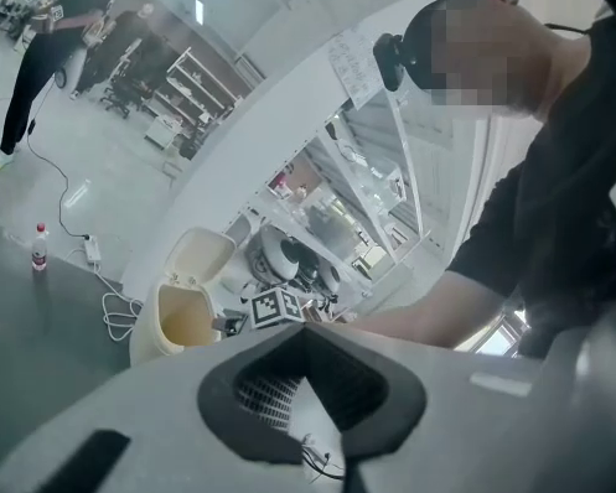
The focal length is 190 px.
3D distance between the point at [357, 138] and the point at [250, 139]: 127 centimetres
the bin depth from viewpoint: 62 centimetres
